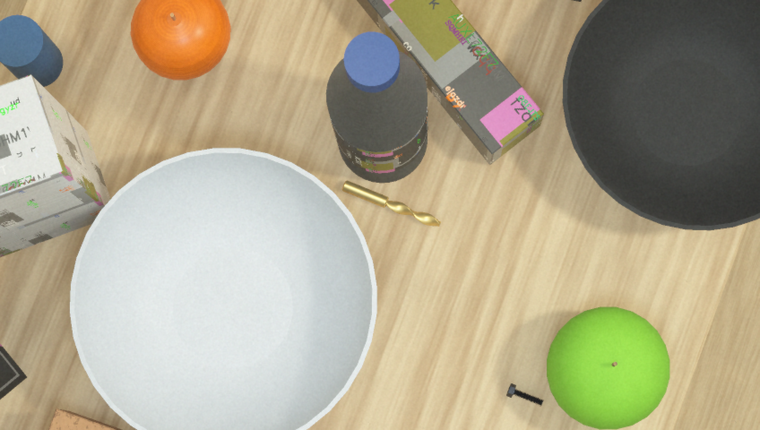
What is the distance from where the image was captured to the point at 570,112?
1135 mm

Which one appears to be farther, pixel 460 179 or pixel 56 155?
pixel 460 179

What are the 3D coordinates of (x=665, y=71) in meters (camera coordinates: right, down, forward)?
(0.190, -0.096, 1.187)

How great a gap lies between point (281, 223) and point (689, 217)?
0.264m

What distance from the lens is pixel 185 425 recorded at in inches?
44.64

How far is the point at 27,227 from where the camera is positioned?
1.124 meters

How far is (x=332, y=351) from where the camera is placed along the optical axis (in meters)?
1.148

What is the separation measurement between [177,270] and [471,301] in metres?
0.194

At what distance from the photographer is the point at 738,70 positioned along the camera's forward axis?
118.4cm

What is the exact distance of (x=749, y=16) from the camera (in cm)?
116.5

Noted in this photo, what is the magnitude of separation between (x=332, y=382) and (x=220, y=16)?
247 mm

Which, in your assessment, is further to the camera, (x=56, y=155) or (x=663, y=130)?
(x=663, y=130)

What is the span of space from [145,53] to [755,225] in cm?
95.8

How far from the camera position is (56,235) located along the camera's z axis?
1.180 meters

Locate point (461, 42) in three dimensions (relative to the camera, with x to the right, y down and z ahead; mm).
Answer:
(52, -112, 1155)

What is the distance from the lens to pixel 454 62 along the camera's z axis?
3.785 feet
